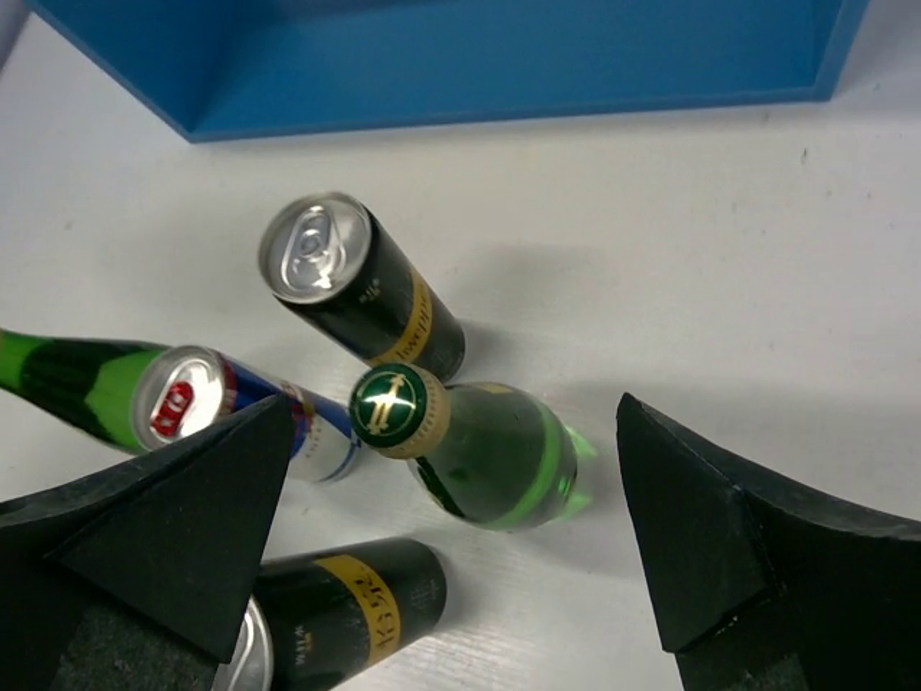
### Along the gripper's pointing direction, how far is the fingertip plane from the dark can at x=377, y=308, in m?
Only counting the approach direction, the dark can at x=377, y=308 is forward of the fingertip plane by 0.092 m.

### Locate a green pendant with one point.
I don't see the green pendant anywhere in the frame.

